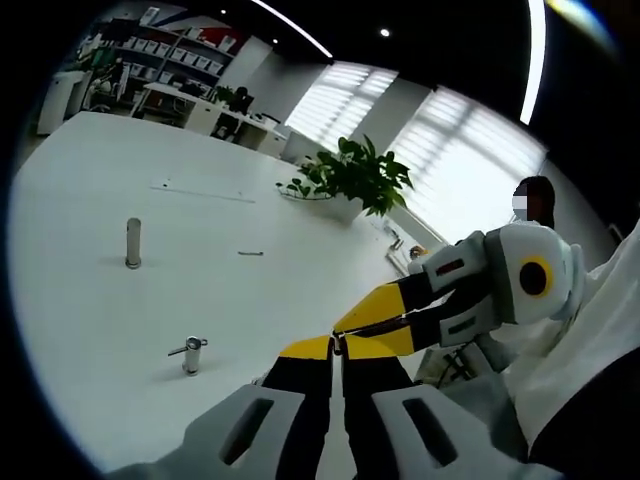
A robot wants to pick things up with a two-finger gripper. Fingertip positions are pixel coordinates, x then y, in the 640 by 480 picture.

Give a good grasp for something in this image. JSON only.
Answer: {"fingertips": [[184, 341], [195, 373]]}

